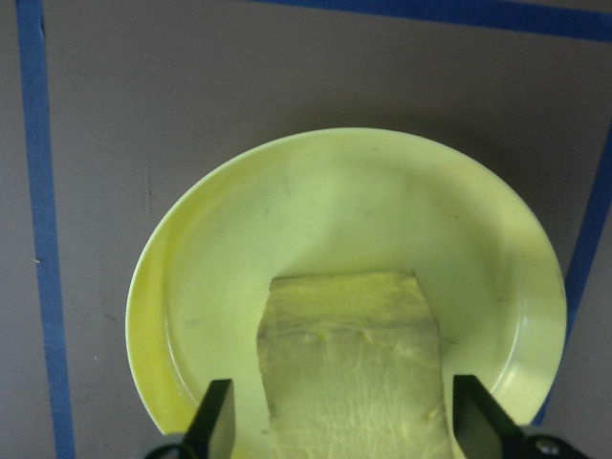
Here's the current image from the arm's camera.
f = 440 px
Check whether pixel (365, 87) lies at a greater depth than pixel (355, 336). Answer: Yep
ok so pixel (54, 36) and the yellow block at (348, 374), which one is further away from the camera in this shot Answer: Pixel (54, 36)
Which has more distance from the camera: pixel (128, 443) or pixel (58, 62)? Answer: Pixel (128, 443)
